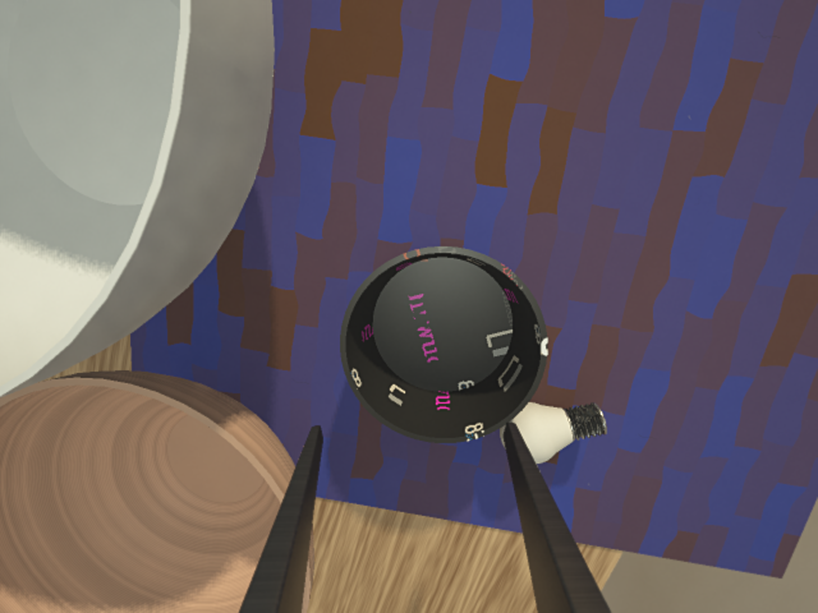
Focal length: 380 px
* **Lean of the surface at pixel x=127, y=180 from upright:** 90 deg
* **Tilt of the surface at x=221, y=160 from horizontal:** 85 deg
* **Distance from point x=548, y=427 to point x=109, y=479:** 24.9 cm
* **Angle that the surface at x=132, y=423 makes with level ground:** 45 deg
